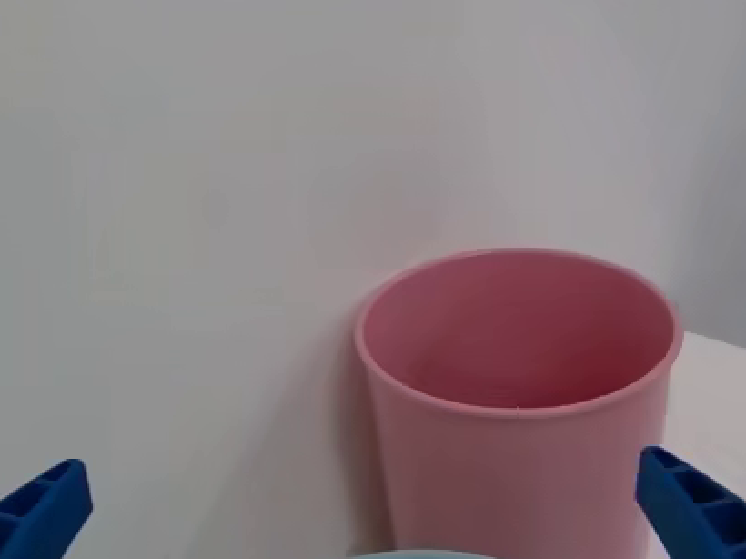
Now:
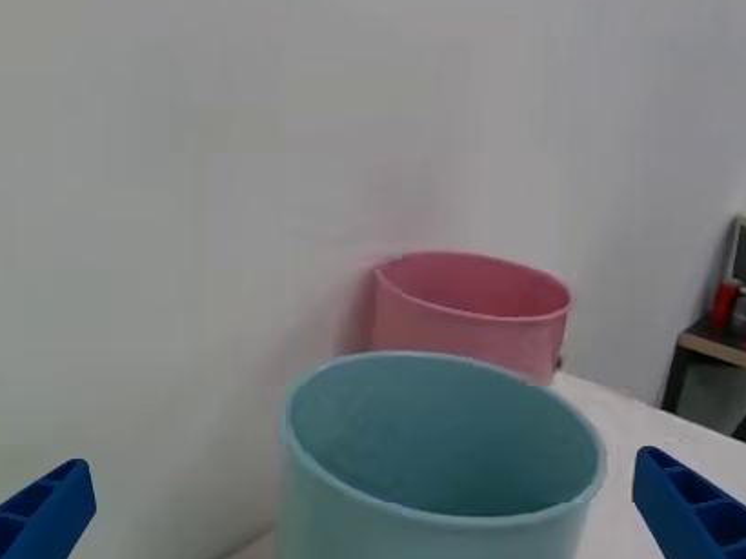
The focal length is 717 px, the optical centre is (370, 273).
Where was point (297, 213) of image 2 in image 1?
[193, 291]
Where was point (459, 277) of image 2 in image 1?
[496, 288]
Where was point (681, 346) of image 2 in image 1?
out of view
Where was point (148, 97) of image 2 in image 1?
out of view
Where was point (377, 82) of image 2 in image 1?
[287, 42]
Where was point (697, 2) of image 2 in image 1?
out of view
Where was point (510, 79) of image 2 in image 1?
out of view
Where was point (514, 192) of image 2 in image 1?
[565, 132]
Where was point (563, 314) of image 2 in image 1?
[658, 375]
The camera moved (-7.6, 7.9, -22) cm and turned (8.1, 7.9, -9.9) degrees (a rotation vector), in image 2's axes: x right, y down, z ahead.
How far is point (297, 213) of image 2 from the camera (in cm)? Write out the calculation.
Match in image 1: (193, 291)
Lens distortion: small
Corrected for the turn = (193, 291) rotated by (-8.1, -7.9, 9.9) degrees = (72, 355)
Shift in x = 72 − 297 = -225 px
Pixels from centre = 72 − 370 = -298 px
Depth = (focal length × move right − pixels from centre × move ahead) / shift = (717 × (-7.6) − (-298) × (-22)) / (-225) = (-5449.2 − 6556) / (-225) = -12005.2 / (-225) = 53.4 cm
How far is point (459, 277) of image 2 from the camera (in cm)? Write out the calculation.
Match in image 1: (496, 288)
Lens distortion: small
Corrected for the turn = (496, 288) rotated by (-8.1, -7.9, 9.9) degrees = (384, 402)
Shift in y = 402 − 277 = 125 px
Pixels from centre = 402 − 273 = 129 px
Depth = (focal length × move down − pixels from centre × move ahead) / shift = (717 × 7.9 − 129 × (-22)) / 125 = (5664.3 − (-2838)) / 125 = 8502.3 / 125 = 68.0 cm
